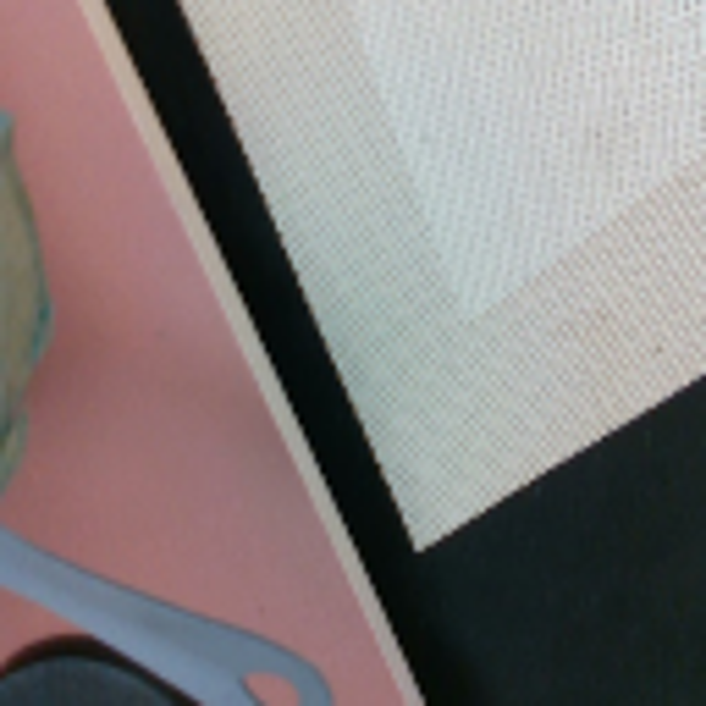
(1) What's the distance to the board at 168,416 from the camera position?
1: 7.3 inches
2: 5.2 inches
Solution: 1
(2) What depth does the camera see the point at 532,510 at?
1: 8.6 inches
2: 18.4 inches
3: 4.0 inches
Solution: 1
(3) Along the viewing direction, how far away is the point at 603,416?
1: 8.3 inches
2: 16.1 inches
Solution: 1
(4) So how far is the grey handle at 151,631 from the point at 344,537?
1: 1.2 inches
2: 2.4 inches
Solution: 2
(5) What's the z-distance of the grey handle at 151,631 from the camera?
1: 13.4 inches
2: 2.8 inches
3: 7.9 inches
4: 4.7 inches
Solution: 3
(6) In this picture, how far from the camera is the point at 581,107?
1: 11.4 inches
2: 7.5 inches
Solution: 2
(7) Now determine: the point at 124,124 or the point at 493,471, which is farther from the camera?
1: the point at 124,124
2: the point at 493,471
Solution: 2
(8) The point at 603,416 to the point at 581,107, how far?
1: 2.8 inches
2: 7.8 inches
3: 13.1 inches
4: 4.7 inches
Solution: 1
